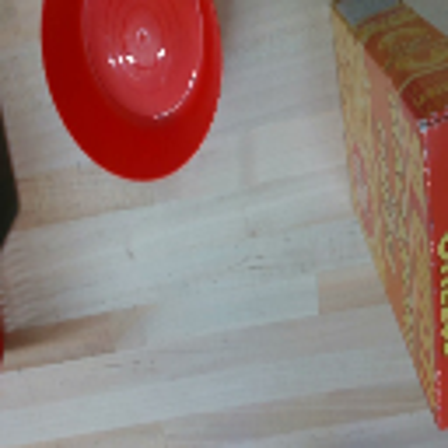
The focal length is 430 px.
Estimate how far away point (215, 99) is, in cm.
29.8
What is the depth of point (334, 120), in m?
0.341
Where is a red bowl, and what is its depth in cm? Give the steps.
Position in the image: (134, 85)
Edges: (54, 91), (218, 91)
Size in the image = 218 − 54 = 164 px
Physical size ≈ 11.5 cm
Distance = focal length × physical size ÷ size in the image = 430 × 11.5 ÷ 164 = 30.2 cm
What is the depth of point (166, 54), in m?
0.321
